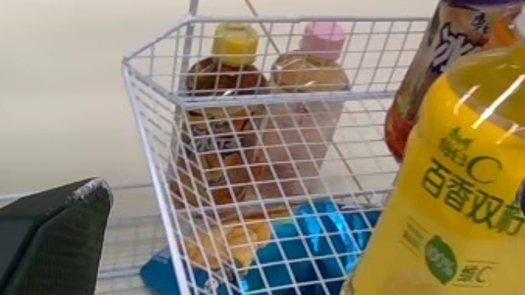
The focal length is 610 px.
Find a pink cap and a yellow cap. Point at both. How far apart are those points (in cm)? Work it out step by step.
Pink cap: pixel (323, 38), depth ≈ 41.8 cm
Yellow cap: pixel (236, 41), depth ≈ 39.6 cm
Offset in the image plane ≈ 5.9 cm
Depth offset = 41.8 − 39.6 = 2.2 cm
Straight-line distance = √(offset in the image plane² + depth offset²) = √(5.9² + 2.2²) = 6.3 cm
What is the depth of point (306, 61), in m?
0.427
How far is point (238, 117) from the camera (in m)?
0.402
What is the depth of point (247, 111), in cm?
40.2
